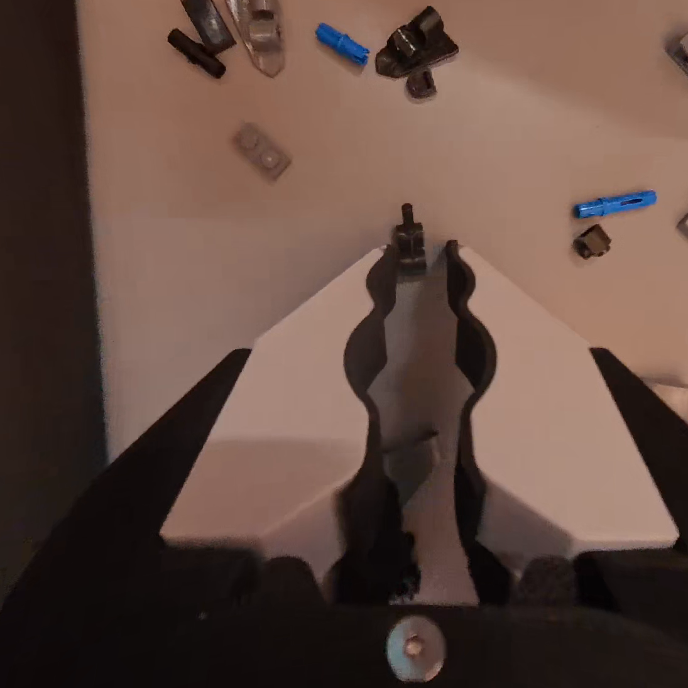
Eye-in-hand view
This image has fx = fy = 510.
Q: Calculate the distance from the spot at (234, 548) to the spot at (578, 157). Report lengths in inches. Number only.
A: 5.4
Q: Calculate the distance from the spot at (420, 423) to the spot at (478, 141). Report lengths in inches. Number only.
A: 3.5
Q: Calculate the distance from the spot at (24, 58) to the spot at (350, 354). Report lengths in inches. Number only.
A: 4.8
